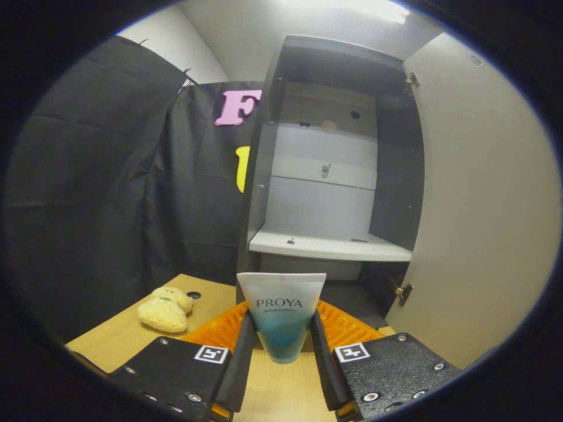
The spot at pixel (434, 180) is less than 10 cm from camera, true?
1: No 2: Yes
1
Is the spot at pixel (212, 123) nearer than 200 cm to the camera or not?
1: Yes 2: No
1
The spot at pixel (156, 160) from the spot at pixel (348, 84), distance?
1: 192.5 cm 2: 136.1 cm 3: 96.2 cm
3
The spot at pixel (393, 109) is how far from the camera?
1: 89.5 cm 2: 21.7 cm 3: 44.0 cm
3
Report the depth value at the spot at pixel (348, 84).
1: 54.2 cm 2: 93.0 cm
1
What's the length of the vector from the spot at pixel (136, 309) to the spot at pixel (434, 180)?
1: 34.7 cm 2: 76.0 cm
2
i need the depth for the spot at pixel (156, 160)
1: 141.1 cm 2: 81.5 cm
2
